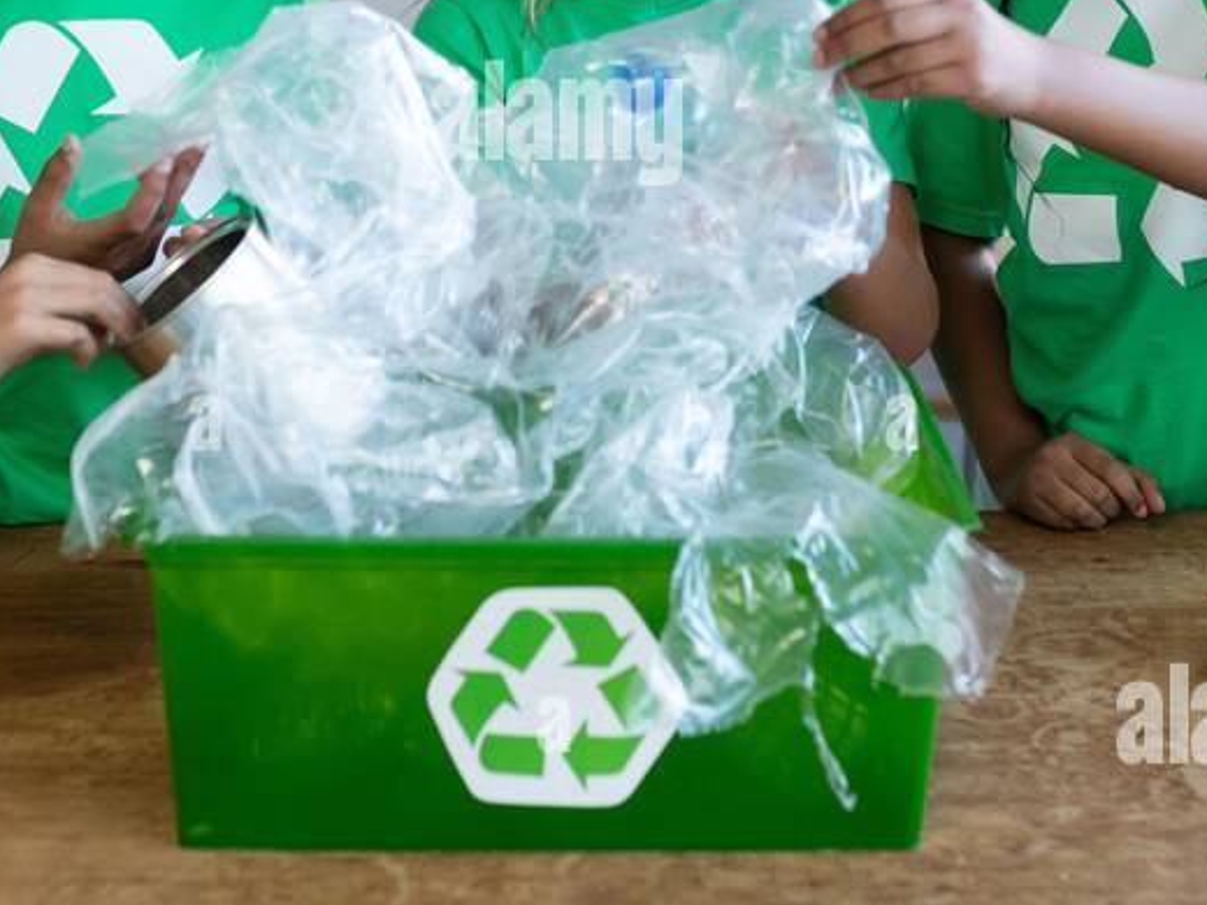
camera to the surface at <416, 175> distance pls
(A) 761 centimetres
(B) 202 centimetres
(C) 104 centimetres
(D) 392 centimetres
B
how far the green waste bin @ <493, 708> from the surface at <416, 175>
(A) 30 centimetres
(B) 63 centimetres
A
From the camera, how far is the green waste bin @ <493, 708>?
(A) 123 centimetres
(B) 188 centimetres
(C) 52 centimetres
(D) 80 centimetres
B
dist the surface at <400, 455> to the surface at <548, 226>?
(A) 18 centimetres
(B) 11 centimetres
A
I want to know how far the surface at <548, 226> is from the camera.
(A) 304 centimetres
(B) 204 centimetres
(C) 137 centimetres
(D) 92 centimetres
B
